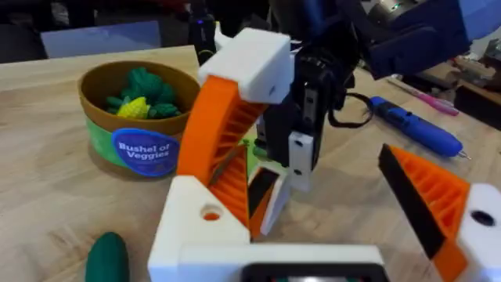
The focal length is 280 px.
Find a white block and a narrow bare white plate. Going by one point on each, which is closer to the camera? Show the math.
White block: at (243, 63), depth ≈ 13.6 cm
Narrow bare white plate: at (301, 152), depth ≈ 24.5 cm
Depths: 13.6 < 24.5
Closer: white block
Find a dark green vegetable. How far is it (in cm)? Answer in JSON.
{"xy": [106, 258], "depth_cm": 23.9}
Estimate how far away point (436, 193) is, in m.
0.126
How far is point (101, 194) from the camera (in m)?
0.322
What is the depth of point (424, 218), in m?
0.125
